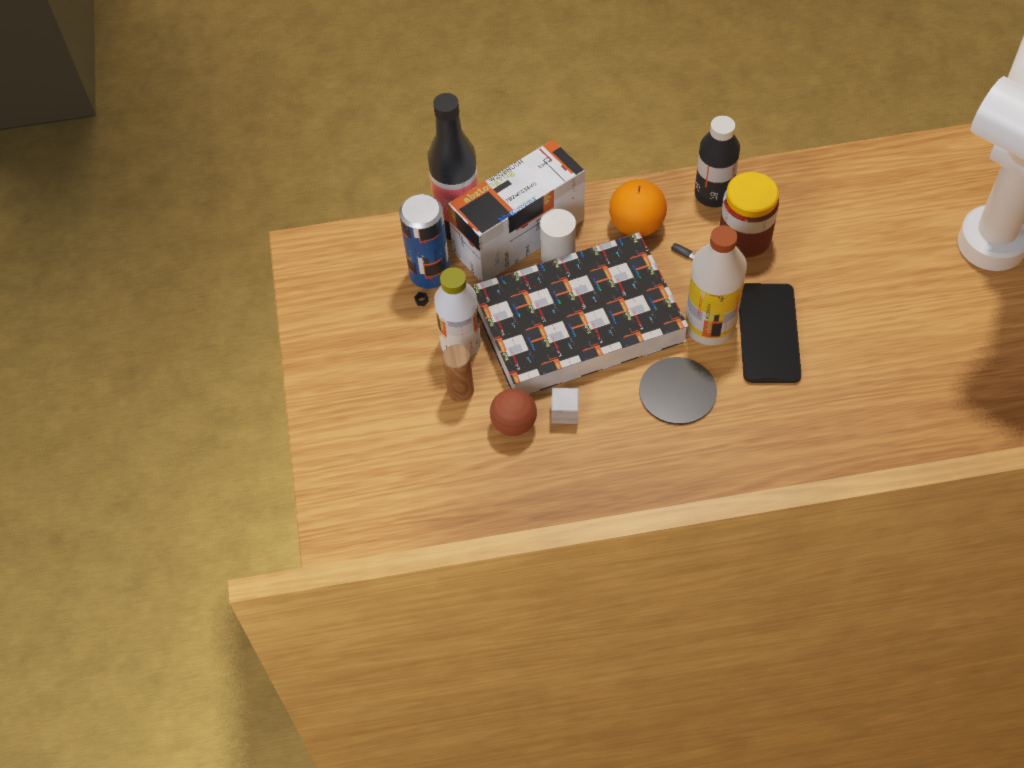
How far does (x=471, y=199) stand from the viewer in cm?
173.9

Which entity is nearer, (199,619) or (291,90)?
(199,619)

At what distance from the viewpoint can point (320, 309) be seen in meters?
1.783

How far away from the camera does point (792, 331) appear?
1731mm

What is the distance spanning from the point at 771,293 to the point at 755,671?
50.1cm

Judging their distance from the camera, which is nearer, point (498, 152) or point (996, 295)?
point (996, 295)

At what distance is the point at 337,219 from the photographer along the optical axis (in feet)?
9.296

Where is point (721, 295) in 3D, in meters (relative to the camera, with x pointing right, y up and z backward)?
(0.247, 0.104, -1.642)

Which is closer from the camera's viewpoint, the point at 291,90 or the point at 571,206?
the point at 571,206

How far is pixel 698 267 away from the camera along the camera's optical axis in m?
1.633

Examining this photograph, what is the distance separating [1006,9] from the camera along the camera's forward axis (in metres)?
3.077

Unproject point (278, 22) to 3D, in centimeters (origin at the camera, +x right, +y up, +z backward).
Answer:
(-52.5, 81.2, -313.4)

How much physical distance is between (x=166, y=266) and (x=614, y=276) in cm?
132.4

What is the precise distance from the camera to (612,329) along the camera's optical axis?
67.27 inches

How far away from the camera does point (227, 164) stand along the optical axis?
9.581ft

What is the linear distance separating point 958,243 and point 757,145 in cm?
114.8

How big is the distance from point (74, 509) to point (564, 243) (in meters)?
1.207
